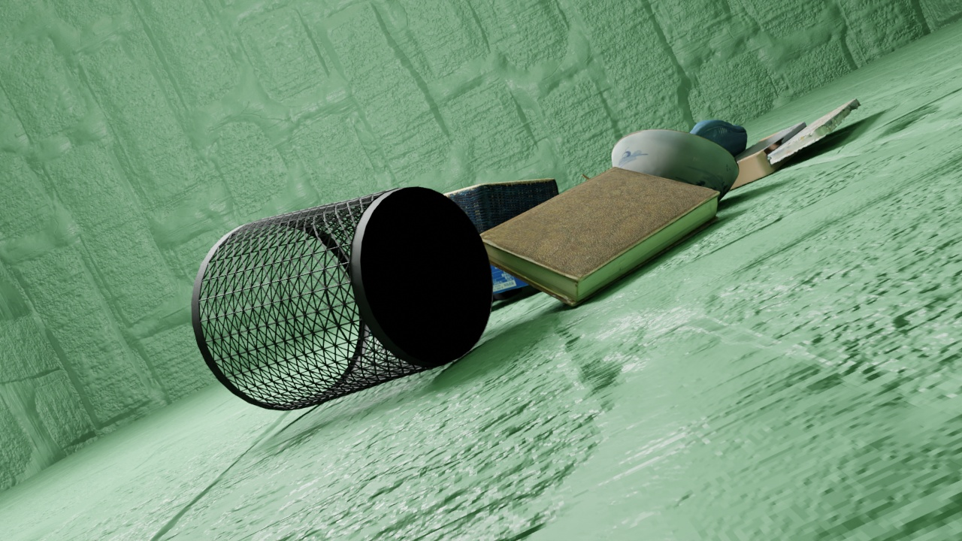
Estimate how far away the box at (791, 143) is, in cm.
92.4
